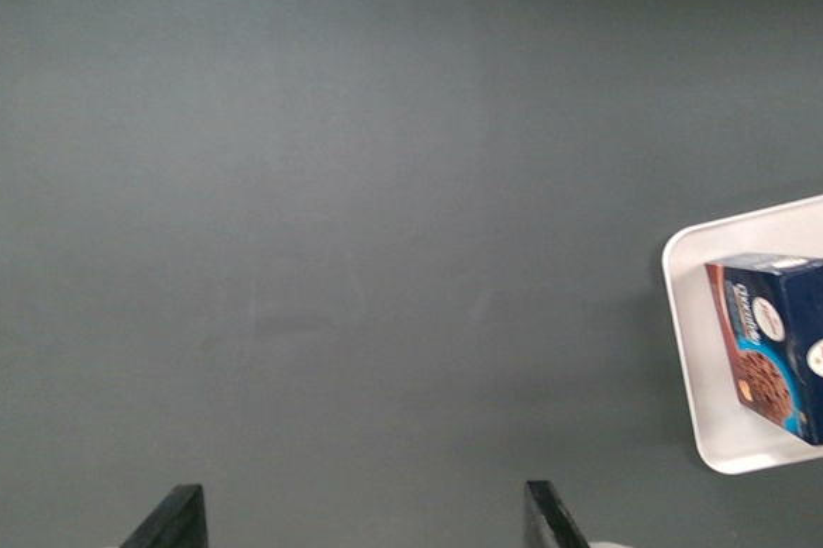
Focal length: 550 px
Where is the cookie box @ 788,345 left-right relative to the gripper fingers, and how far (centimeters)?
33.6 centimeters right
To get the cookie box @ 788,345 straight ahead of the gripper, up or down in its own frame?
down
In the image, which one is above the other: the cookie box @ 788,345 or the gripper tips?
the cookie box @ 788,345
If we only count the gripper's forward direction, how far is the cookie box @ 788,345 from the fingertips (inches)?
11.2 inches
